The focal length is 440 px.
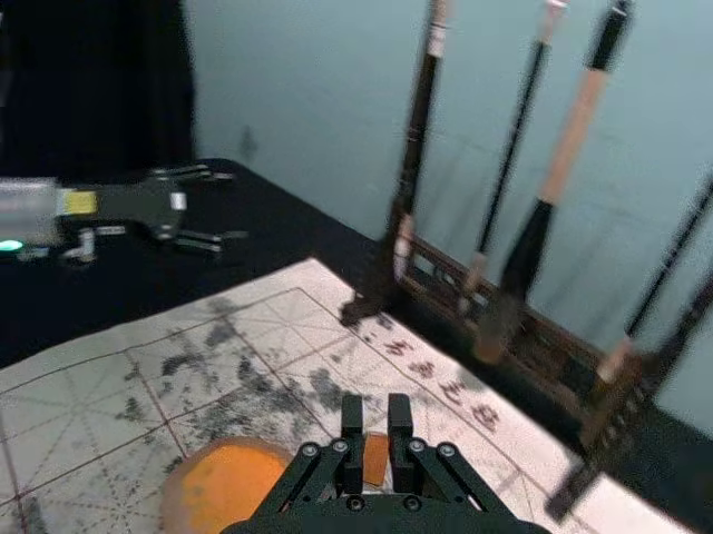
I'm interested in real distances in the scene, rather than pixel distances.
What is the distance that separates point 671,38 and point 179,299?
19.80 inches

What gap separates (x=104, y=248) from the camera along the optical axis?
1.791ft

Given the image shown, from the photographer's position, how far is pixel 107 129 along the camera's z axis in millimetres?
881

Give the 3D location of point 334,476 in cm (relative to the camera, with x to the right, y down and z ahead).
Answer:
(-0.6, 6.1, 12.6)

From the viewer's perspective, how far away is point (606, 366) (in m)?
0.288

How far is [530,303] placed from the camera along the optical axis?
18.87 inches

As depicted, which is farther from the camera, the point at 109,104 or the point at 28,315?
the point at 109,104

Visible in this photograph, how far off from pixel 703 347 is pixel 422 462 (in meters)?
0.370

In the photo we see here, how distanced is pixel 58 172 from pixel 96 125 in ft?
0.401

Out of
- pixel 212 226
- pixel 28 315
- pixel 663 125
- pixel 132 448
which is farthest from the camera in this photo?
pixel 212 226

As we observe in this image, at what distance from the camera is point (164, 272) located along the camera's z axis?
52.0 centimetres

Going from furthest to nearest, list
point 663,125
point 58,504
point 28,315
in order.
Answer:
point 28,315
point 663,125
point 58,504

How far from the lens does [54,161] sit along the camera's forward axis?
2.792ft

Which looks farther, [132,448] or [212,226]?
[212,226]

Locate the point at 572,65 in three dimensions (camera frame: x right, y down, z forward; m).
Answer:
(0.194, -0.180, 0.387)

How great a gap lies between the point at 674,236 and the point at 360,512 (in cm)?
38.9

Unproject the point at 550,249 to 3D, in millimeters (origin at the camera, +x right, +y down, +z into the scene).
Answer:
(202, -18, 448)

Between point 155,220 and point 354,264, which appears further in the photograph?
point 354,264

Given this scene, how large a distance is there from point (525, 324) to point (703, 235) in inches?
6.55

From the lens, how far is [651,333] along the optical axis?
1.312 ft

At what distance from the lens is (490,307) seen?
33.2 cm

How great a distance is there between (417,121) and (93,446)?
0.355 m

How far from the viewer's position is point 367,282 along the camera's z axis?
1.495ft
